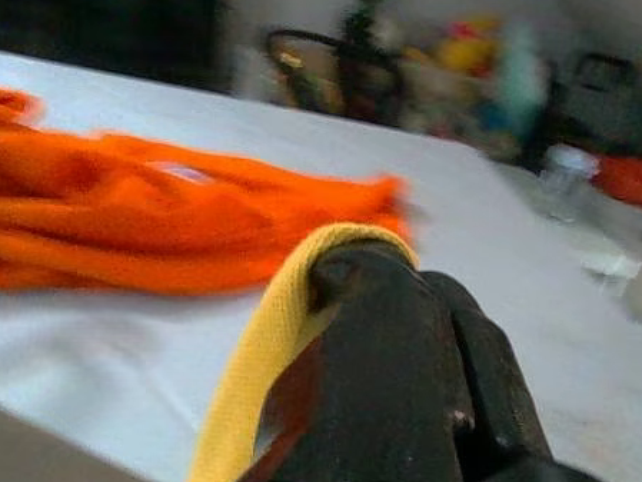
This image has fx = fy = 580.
Of pixel column 13, row 404 and pixel column 182, row 321, the more remote from the camera is pixel column 182, row 321.
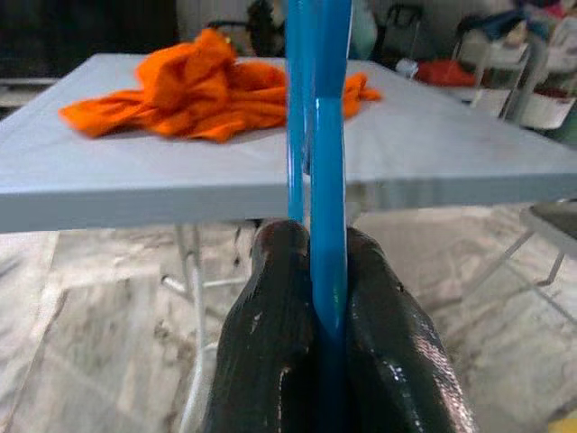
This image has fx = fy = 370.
Of pixel column 268, row 139 and pixel column 550, row 399, the more remote from the camera is pixel column 550, row 399.
